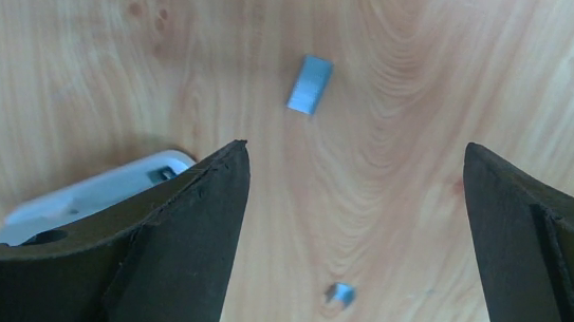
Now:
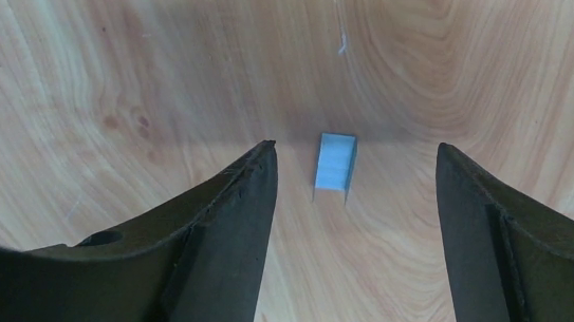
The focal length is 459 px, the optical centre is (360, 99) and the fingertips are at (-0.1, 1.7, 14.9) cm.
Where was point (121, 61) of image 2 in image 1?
out of view
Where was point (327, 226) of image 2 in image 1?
[285, 150]
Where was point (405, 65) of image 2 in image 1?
[383, 8]
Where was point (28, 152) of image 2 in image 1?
[46, 23]
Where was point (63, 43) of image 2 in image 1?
out of view
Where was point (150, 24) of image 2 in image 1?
out of view
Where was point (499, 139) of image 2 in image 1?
[438, 88]
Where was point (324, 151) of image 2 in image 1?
[304, 72]
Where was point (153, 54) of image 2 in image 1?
out of view
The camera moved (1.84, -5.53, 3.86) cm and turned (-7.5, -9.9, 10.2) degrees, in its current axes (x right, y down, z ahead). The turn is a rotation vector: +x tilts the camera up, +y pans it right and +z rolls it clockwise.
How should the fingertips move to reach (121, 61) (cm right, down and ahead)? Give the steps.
Same point in image 1: out of view, so can't triangulate
Depth by eye ≈ 13.9 cm
Right of the camera = (x - centre x) × depth / focal length = (121 - 360) × 13.9 / 459 = -7.2 cm
Down from the camera = (y - centre y) × depth / focal length = (61 - 99) × 13.9 / 459 = -1.2 cm
Offset = (right, down, depth) - fingertips = (-7.2, -1.2, 13.9) - (-0.1, 1.7, 14.9) = (-7.1, -2.9, -1.0) cm
Between the fingers? no
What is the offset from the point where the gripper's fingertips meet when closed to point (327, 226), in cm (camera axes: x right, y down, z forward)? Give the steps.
Same point in image 1: (285, 150)
Lens distortion: small
With the camera's turn undone = (285, 150) rotated by (7.5, 9.9, -10.2) degrees = (370, 95)
Parallax in y = 95 - 226 = -131 px
Pixels from centre = 95 - 99 = -4 px
Depth = (focal length × move down - pixels from centre × move ahead) / parallax = (459 × (-5.53) - (-4) × 3.86) / (-131) = (-2538.27 - (-15.44)) / (-131) = -2522.83 / (-131) = 19.3 cm
Right of the camera = (x - centre x) × depth / focal length = (327 - 360) × 19.3 / 459 = -1.4 cm
Down from the camera = (y - centre y) × depth / focal length = (226 - 99) × 19.3 / 459 = 5.3 cm
Offset = (right, down, depth) - fingertips = (-1.4, 5.3, 19.3) - (-0.1, 1.7, 14.9) = (-1.3, 3.6, 4.4) cm
Between the fingers? no
